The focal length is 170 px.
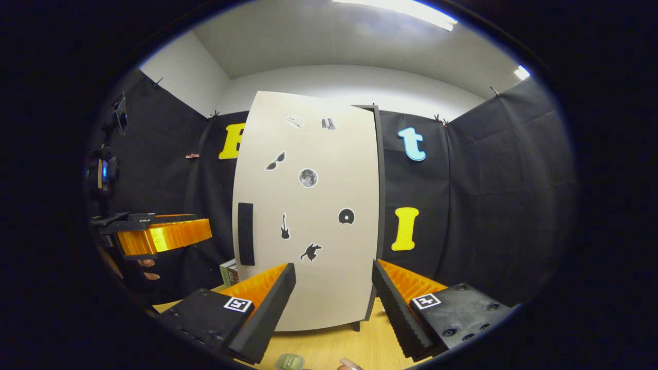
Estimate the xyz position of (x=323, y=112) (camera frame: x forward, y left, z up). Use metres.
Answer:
(0.426, 0.019, 0.247)

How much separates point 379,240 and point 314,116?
0.431 m

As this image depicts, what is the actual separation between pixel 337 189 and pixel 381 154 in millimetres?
179

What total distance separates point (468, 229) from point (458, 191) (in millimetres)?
301

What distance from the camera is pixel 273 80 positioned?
3.839 ft

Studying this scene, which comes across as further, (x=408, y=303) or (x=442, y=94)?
(x=442, y=94)

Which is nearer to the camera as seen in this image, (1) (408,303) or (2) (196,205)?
(1) (408,303)

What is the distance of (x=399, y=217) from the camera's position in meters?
0.940

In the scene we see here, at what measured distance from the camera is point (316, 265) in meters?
0.376

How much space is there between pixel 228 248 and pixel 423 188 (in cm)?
136.8

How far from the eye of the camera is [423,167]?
960 mm

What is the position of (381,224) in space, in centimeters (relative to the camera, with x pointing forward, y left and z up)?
(42.5, -14.1, -10.9)

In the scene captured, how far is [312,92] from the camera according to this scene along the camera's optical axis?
1173 mm

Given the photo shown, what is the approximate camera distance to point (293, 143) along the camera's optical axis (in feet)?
1.286

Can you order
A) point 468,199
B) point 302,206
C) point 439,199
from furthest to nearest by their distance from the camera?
point 439,199 → point 468,199 → point 302,206

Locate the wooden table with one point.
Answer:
(329, 344)

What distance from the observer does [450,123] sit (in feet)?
3.043

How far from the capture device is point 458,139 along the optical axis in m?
0.861
